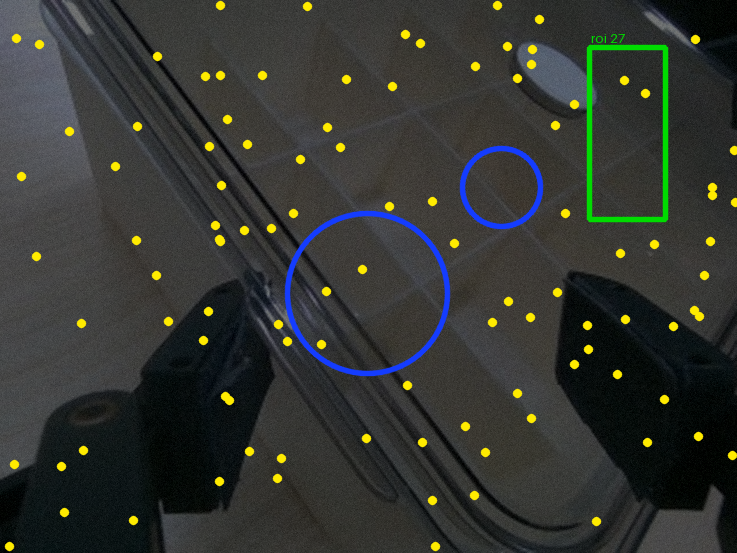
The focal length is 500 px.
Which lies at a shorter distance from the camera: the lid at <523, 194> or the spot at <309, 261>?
spot at <309, 261>
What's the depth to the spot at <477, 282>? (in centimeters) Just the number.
21.5
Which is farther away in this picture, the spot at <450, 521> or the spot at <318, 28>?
spot at <318, 28>
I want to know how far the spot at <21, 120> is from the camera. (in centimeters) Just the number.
19.7
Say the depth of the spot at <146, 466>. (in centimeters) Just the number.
5.5
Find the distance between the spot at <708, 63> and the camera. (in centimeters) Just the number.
25.1
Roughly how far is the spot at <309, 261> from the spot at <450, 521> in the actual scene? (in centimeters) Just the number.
4.7
